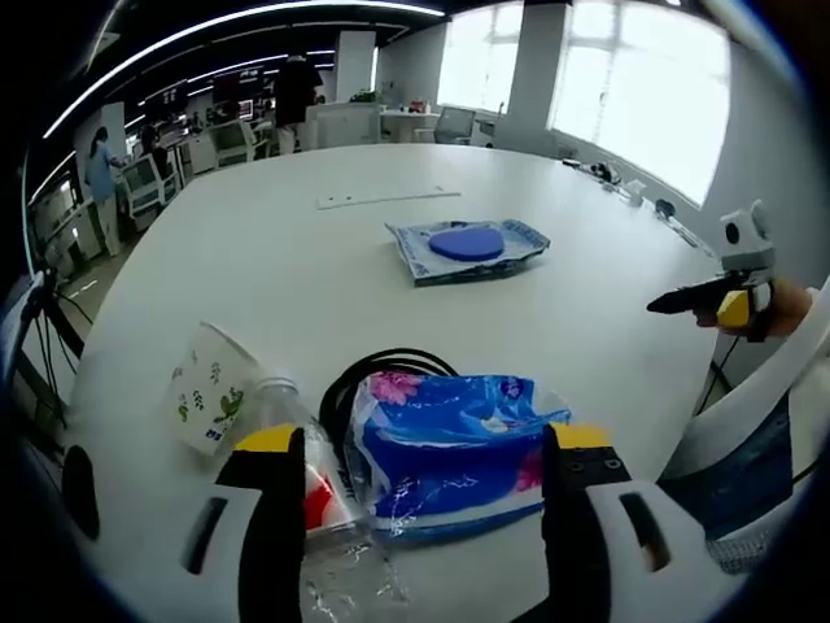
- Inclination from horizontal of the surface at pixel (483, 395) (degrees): 13
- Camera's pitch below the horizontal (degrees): 44
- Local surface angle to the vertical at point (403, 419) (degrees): 50
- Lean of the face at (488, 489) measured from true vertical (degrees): 67
